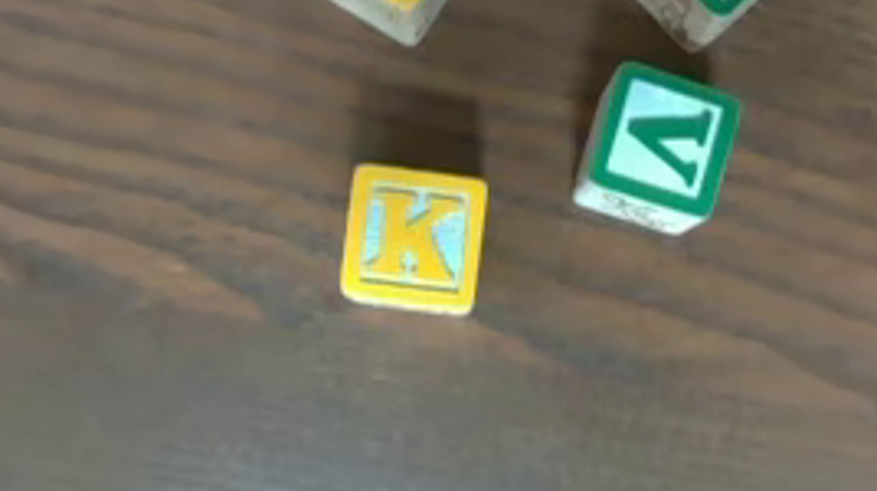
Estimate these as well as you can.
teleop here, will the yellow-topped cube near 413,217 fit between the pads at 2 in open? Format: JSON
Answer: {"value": true}
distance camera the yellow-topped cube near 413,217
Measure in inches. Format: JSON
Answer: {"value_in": 9.4}
